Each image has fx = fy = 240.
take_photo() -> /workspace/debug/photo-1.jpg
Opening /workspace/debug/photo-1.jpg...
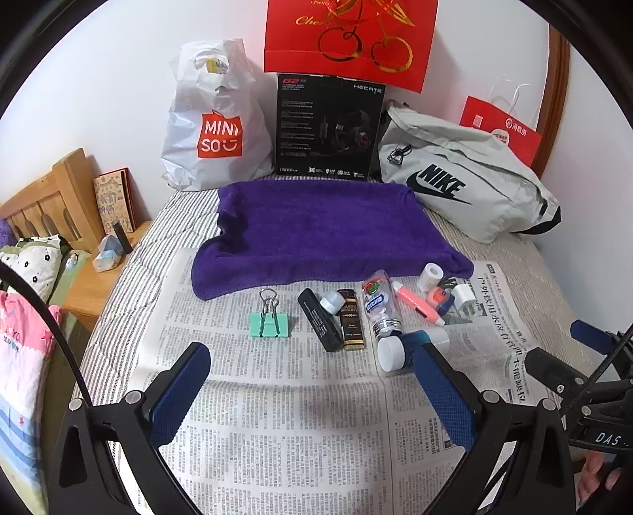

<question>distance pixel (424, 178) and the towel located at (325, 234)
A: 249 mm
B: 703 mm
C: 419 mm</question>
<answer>A</answer>
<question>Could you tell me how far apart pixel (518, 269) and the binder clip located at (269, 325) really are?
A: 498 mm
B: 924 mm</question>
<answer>A</answer>
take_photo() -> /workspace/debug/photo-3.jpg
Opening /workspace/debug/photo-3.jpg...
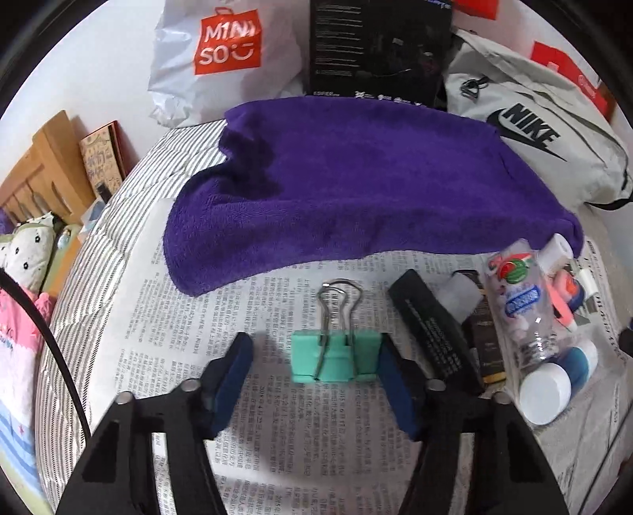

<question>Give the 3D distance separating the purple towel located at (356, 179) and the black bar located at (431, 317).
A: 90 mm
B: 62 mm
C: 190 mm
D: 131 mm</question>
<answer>D</answer>
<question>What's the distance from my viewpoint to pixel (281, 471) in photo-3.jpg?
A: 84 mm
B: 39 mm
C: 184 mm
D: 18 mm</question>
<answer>A</answer>
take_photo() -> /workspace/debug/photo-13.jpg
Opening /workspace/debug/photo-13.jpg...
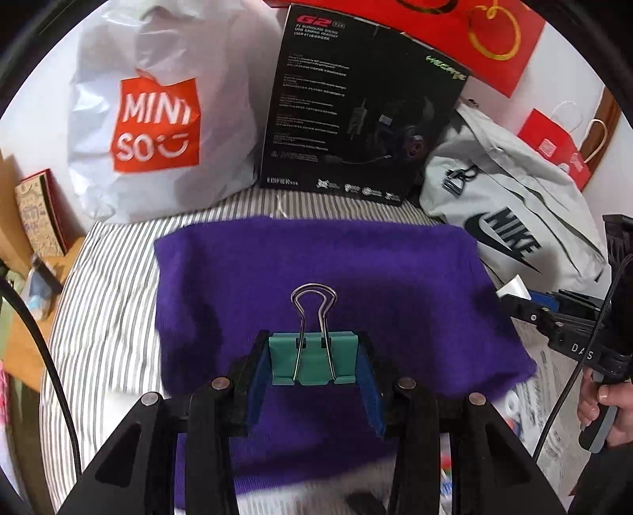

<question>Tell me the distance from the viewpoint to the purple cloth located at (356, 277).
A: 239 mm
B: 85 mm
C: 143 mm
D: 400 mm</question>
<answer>A</answer>
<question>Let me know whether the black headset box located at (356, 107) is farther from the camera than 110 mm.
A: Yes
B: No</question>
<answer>A</answer>
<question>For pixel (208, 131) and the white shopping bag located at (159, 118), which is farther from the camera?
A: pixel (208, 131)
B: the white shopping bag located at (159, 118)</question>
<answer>A</answer>
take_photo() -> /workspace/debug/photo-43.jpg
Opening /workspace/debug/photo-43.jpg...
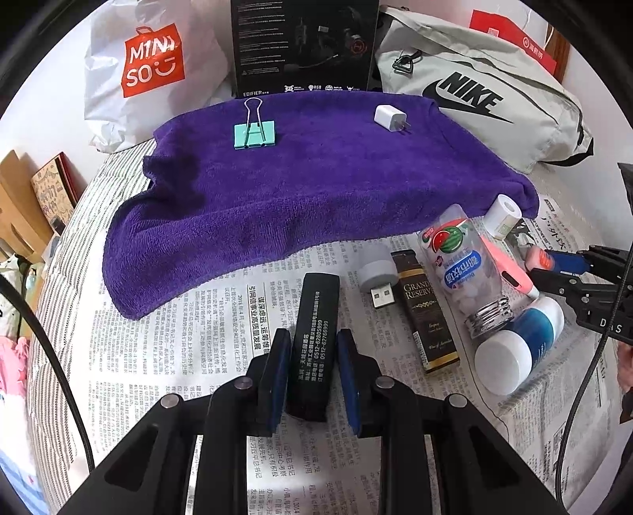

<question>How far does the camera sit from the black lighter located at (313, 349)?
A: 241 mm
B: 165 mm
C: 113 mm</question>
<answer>C</answer>
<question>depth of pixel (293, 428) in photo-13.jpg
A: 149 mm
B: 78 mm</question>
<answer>A</answer>
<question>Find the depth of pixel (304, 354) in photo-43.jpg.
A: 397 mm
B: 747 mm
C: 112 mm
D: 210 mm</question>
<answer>C</answer>
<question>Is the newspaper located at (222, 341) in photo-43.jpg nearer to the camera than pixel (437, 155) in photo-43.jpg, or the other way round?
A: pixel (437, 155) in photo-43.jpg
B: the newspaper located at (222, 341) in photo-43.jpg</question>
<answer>B</answer>
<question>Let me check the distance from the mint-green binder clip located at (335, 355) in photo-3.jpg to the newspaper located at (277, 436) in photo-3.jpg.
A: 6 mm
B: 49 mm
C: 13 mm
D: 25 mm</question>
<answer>B</answer>
